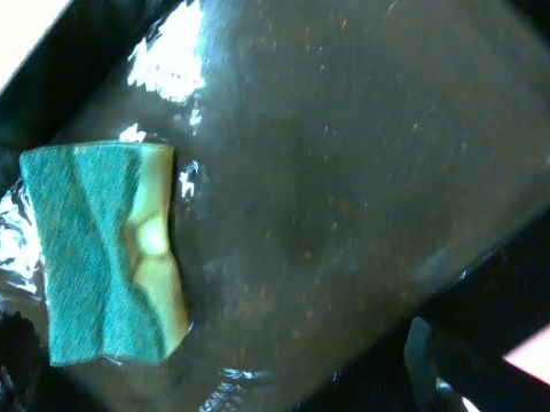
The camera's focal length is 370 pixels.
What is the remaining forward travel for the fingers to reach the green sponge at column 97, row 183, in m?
0.061 m
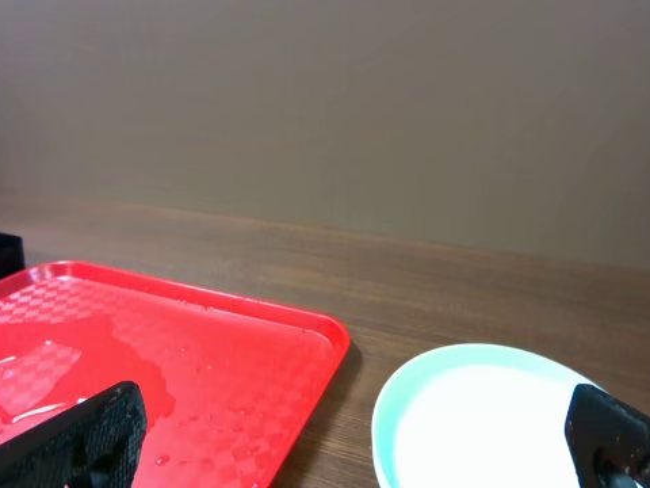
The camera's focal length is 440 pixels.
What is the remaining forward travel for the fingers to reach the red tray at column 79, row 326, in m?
0.286 m
